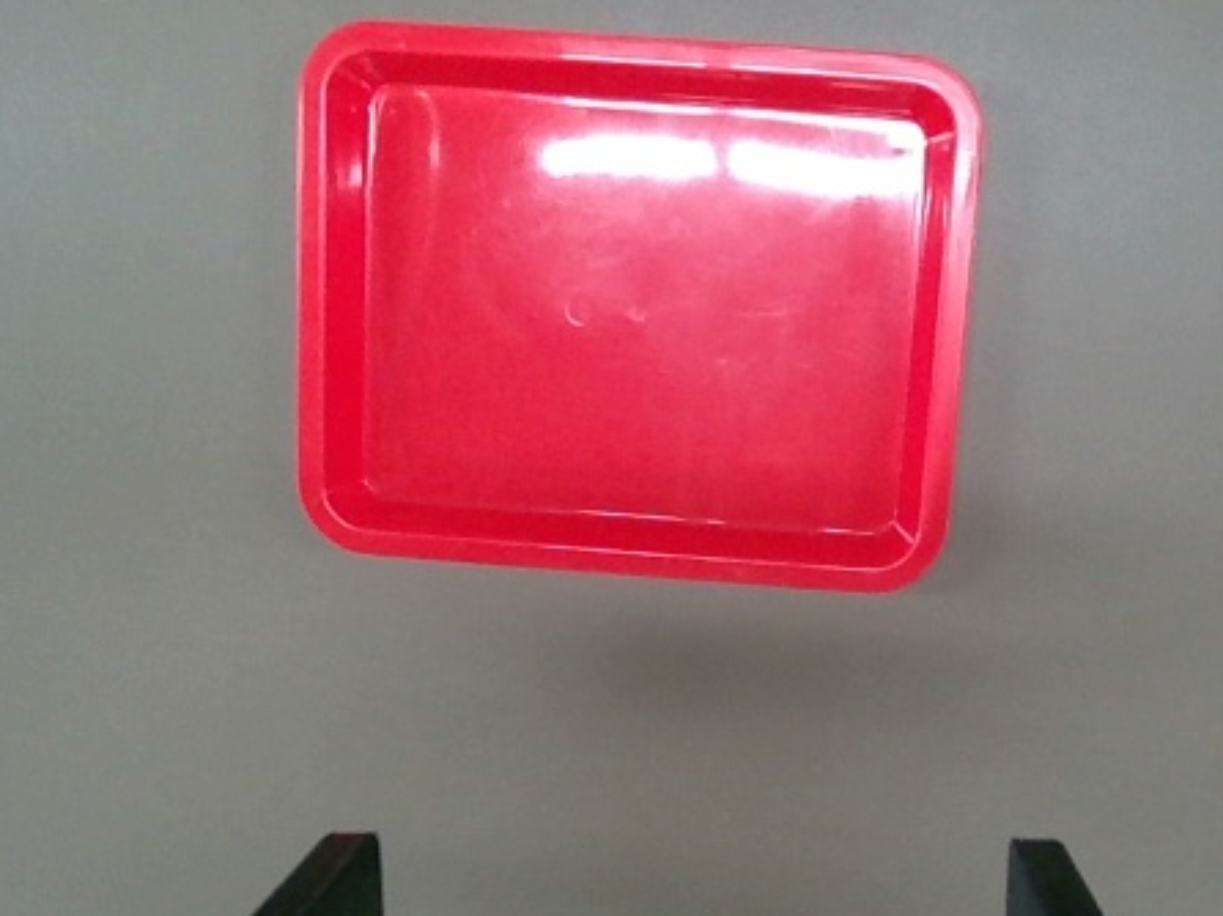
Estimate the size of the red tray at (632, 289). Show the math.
Actual size ≈ 32.9 cm
Edges: (299, 280), (963, 329)
Size in the image = √((963 − 299)² + (329 − 280)²) = 666 px
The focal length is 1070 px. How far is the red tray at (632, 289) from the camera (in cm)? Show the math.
Depth = focal length × actual size / size in the image = 1070 × 32.9 / 666 = 52.9 cm
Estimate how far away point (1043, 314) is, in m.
0.548
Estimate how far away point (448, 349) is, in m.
0.557
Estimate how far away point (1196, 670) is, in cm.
57.4
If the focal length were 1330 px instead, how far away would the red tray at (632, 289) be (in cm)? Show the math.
Depth = focal length × actual size / size in the image = 1330 × 32.9 / 666 = 65.7 cm
